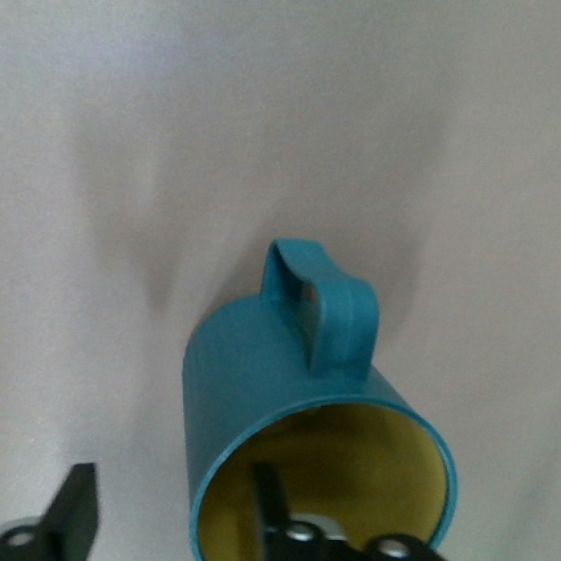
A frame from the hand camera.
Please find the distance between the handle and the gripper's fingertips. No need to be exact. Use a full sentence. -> The gap between the jaw tips and the handle is about 8 cm.
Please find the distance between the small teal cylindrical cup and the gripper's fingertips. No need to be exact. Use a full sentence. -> The gap between the jaw tips and the small teal cylindrical cup is about 5 cm.
